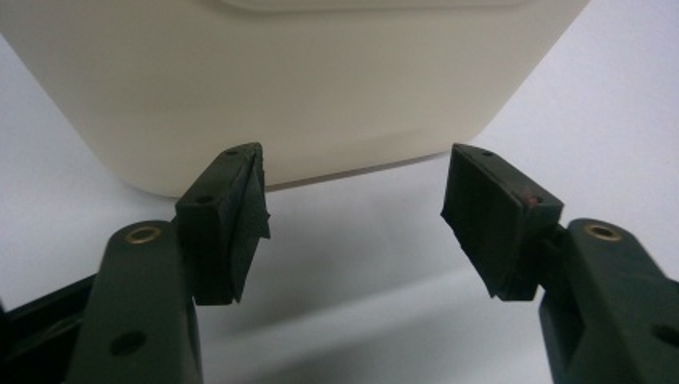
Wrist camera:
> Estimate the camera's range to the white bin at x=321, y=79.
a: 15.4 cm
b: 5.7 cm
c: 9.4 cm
c
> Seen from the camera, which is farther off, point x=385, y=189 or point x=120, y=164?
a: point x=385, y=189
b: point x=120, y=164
a
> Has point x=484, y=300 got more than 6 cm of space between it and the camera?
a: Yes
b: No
a
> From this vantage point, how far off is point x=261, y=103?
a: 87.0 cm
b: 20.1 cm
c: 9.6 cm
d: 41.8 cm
c
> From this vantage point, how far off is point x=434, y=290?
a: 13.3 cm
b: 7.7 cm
a
